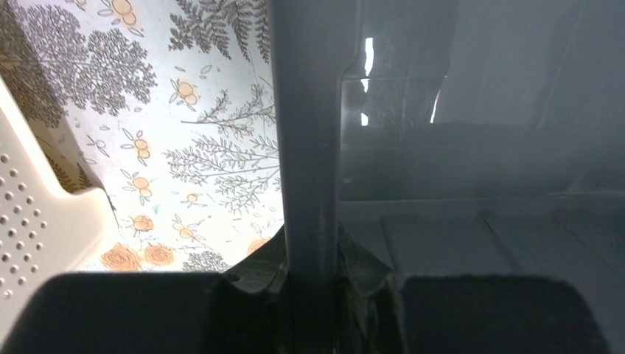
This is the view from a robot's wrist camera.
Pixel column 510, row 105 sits 22.9 centimetres from the camera.
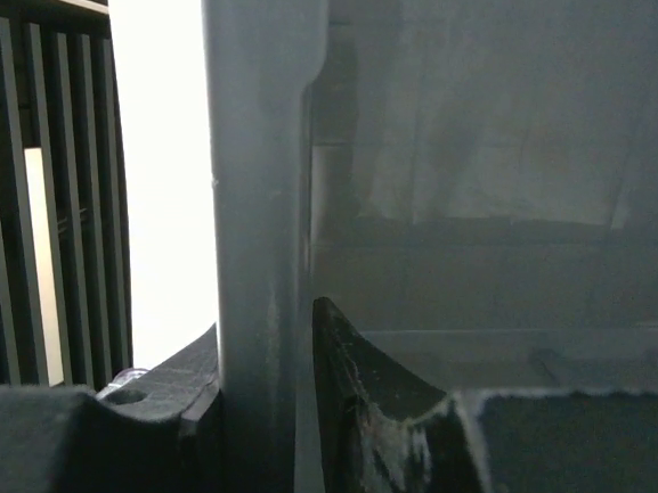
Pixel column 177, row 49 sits 91.4 centimetres from the camera.
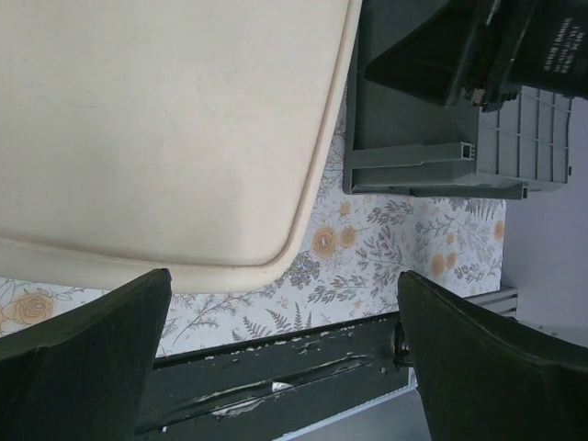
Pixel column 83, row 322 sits 9.1 centimetres from the camera.
